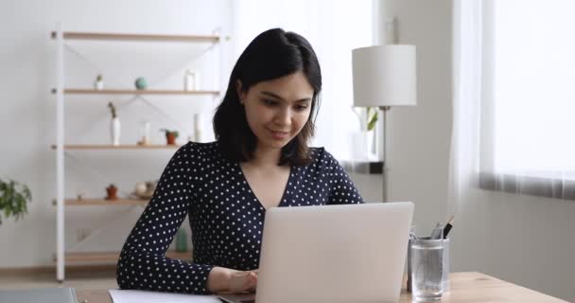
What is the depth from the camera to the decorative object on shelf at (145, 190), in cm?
532.4
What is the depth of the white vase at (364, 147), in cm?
446.1
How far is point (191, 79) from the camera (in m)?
5.426
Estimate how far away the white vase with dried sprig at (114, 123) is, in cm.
527.0
